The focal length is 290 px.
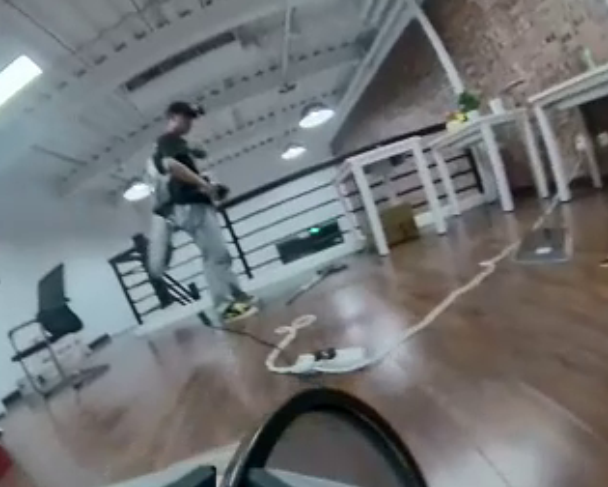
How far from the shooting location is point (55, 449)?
674 millimetres

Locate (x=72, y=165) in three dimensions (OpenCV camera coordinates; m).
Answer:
(-3.584, -1.495, 3.844)

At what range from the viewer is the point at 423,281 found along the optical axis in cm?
134.0

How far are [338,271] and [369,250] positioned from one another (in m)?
0.641

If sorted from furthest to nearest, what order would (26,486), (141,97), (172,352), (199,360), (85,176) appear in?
1. (85,176)
2. (141,97)
3. (172,352)
4. (199,360)
5. (26,486)

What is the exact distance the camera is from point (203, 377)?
1.024 m

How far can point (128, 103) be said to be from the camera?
3.488 metres

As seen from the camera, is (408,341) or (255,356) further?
(255,356)

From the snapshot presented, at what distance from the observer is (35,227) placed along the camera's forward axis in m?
3.021

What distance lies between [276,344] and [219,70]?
352.6cm

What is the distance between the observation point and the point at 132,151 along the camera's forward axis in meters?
4.261

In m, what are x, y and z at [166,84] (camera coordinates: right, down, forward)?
(-1.474, -1.949, 3.114)

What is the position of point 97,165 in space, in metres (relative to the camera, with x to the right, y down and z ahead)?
(-3.283, -1.488, 4.128)

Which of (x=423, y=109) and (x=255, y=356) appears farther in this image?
(x=423, y=109)

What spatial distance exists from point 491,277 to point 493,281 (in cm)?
5.1

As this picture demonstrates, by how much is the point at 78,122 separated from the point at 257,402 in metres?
4.230

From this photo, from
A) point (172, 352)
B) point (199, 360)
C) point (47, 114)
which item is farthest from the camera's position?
point (47, 114)

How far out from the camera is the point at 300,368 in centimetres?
80.5

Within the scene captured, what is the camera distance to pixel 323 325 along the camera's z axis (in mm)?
1188

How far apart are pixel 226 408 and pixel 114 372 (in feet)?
4.667

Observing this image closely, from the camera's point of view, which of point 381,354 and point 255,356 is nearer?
point 381,354

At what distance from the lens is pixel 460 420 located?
1.486ft

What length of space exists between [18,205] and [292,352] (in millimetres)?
4279
